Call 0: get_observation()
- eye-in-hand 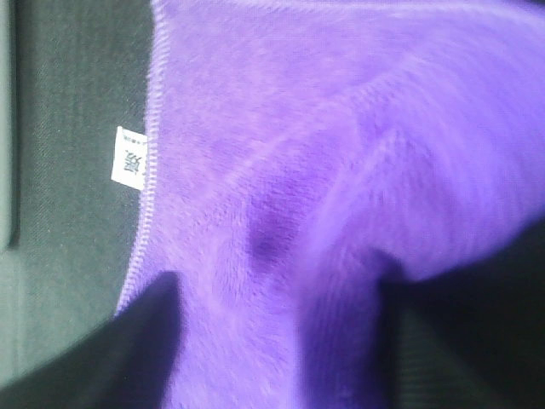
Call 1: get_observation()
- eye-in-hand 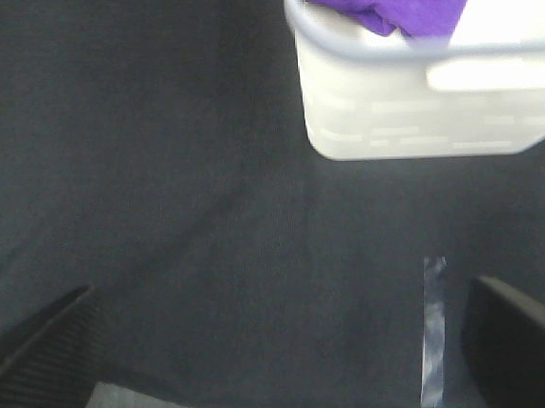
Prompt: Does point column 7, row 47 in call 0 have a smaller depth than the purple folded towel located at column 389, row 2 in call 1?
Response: Yes

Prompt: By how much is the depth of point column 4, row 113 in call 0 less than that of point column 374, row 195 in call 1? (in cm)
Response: 17.4

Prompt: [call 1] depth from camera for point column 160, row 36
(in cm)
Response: 49.5

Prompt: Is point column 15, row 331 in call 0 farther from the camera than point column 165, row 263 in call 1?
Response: No

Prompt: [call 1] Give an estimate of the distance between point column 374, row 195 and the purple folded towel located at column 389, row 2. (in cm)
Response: 19.1

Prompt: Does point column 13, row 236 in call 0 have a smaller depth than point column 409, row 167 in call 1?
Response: Yes

